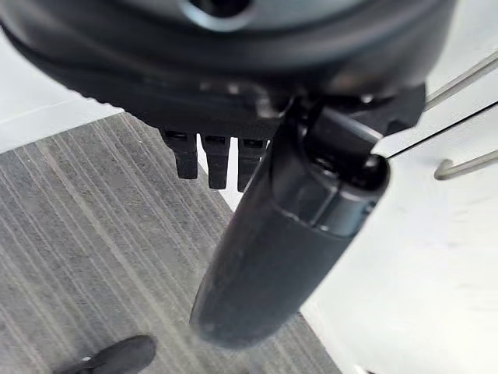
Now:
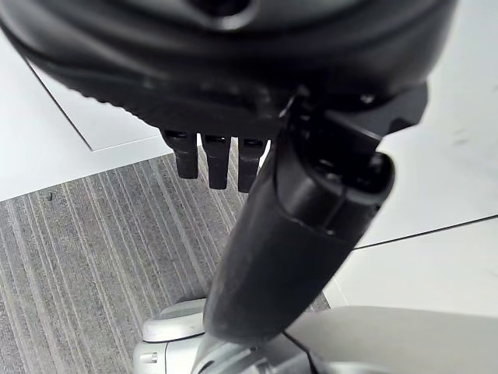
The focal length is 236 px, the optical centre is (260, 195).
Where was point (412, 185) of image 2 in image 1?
hidden
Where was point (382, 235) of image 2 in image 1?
hidden
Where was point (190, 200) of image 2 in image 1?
[100, 185]
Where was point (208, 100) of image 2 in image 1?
on the gripper
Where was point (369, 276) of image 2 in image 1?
hidden
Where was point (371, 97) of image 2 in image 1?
on the gripper
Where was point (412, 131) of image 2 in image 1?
hidden
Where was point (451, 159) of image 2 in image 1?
hidden
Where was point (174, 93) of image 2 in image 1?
on the gripper
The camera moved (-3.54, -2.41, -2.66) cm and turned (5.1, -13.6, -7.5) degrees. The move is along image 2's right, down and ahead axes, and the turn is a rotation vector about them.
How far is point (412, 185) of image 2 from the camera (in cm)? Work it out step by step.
Match in image 1: hidden, so can't triangulate
Depth by eye ≈ 28.5 cm
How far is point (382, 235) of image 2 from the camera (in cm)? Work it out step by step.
Match in image 1: hidden, so can't triangulate
Depth by eye ≈ 36.5 cm
